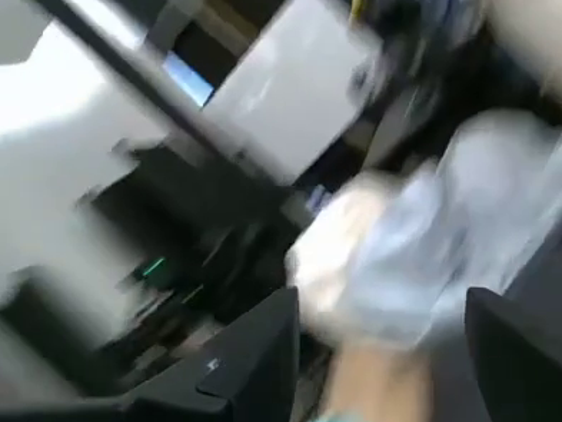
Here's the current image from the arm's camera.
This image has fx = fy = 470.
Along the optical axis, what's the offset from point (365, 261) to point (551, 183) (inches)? -4.2 inches
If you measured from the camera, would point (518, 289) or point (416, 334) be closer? point (518, 289)
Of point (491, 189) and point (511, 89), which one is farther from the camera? point (511, 89)
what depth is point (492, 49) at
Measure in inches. 25.1 inches
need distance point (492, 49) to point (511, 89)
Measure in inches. 2.8 inches
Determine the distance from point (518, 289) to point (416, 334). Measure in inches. 6.0 inches
